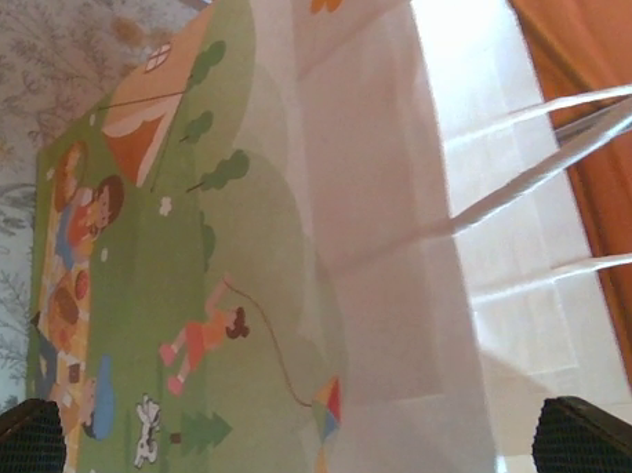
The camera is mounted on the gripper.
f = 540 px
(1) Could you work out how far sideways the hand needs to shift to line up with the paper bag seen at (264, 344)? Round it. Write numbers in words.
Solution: left by one centimetre
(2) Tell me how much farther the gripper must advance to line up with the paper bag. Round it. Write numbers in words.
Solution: seven centimetres
